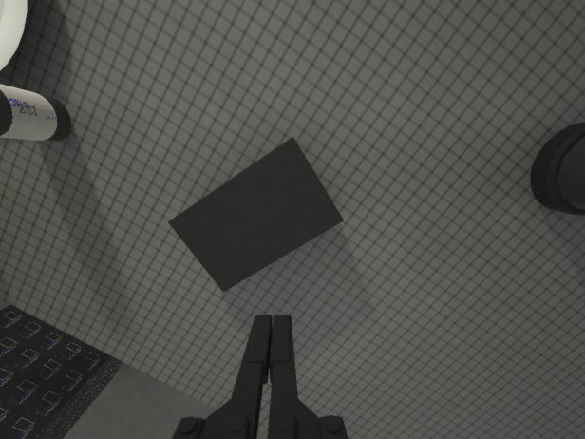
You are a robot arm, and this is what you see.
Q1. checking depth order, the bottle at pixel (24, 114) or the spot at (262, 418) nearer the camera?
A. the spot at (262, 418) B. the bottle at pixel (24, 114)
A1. B

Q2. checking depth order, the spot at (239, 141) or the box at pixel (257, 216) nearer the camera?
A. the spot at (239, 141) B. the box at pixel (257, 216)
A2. B

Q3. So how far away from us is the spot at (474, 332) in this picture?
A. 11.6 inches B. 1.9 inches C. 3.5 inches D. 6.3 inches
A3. A

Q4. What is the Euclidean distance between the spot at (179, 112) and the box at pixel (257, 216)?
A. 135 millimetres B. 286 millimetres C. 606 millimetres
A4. A

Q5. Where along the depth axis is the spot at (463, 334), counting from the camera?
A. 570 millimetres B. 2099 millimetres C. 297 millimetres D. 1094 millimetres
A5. C

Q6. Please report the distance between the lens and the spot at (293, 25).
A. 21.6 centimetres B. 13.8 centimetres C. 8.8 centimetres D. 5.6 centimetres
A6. A

